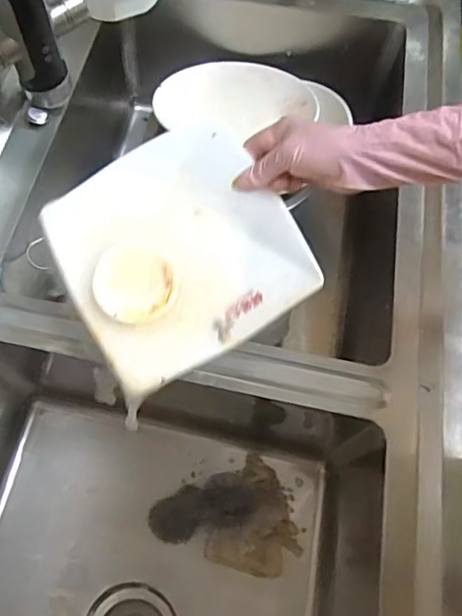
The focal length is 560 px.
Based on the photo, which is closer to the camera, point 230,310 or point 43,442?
point 230,310

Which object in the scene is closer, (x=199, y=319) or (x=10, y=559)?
(x=199, y=319)

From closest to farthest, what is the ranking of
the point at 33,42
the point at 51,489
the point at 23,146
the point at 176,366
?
the point at 176,366 → the point at 33,42 → the point at 23,146 → the point at 51,489

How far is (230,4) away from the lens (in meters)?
0.765

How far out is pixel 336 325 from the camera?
2.912ft

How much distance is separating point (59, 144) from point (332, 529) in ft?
2.289

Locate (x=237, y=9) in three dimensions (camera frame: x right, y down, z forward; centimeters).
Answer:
(1.0, -42.8, 77.4)

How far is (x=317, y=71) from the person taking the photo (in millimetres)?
889

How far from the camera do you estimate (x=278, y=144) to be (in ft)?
1.566

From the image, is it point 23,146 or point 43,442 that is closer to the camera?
point 23,146

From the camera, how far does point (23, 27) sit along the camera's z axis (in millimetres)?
559

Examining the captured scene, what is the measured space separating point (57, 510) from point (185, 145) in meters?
0.495

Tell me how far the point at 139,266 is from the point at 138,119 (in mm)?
573

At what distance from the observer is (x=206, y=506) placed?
2.243 feet

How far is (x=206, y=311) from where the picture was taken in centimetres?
49.8

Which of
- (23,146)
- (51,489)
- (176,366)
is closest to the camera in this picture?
(176,366)

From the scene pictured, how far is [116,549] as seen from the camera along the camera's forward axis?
28.94 inches

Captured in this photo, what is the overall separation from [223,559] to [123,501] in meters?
0.151

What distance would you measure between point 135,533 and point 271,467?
0.640 ft

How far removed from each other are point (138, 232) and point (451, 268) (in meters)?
0.374

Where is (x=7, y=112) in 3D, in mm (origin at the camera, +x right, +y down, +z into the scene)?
(-287, -251, 682)

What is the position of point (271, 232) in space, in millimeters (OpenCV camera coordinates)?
(36, -68, 503)

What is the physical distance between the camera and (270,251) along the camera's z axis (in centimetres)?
50.2
